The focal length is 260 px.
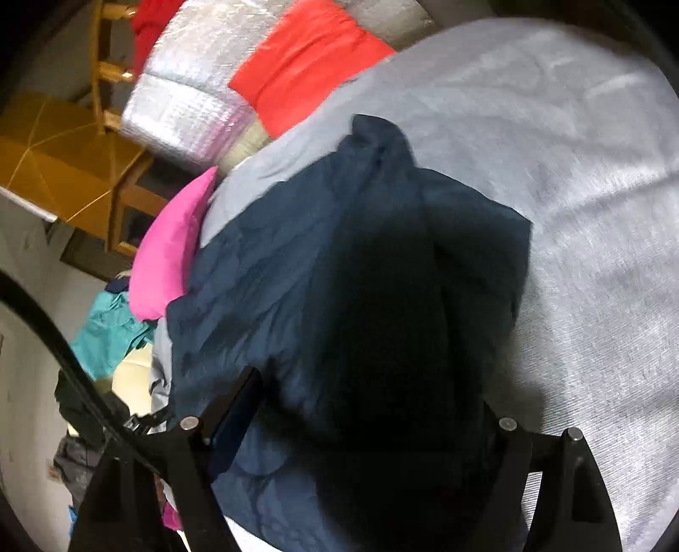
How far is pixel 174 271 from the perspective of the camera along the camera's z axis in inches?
19.76

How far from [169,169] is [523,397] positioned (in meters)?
1.22

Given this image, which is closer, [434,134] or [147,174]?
[434,134]

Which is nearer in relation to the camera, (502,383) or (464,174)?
(502,383)

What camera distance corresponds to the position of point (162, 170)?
2.580ft

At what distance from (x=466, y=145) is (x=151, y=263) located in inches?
26.16

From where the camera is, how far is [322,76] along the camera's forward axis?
0.45 m

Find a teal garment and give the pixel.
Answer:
(110, 331)

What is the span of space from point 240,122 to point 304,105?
0.38 metres

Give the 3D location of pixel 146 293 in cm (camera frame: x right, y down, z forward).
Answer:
(-49.5, -1.4, 52.1)

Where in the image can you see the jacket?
[296, 276]

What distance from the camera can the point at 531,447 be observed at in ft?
0.19

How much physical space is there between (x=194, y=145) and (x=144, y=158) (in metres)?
0.24

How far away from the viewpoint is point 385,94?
0.858 feet

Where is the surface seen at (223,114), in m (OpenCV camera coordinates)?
(-0.419, -0.643, 0.672)

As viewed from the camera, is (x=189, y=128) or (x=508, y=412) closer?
(x=508, y=412)

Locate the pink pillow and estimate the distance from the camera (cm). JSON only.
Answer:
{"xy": [169, 263], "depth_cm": 49.6}

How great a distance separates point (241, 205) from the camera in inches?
19.49

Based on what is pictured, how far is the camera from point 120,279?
844mm

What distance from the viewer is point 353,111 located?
323mm
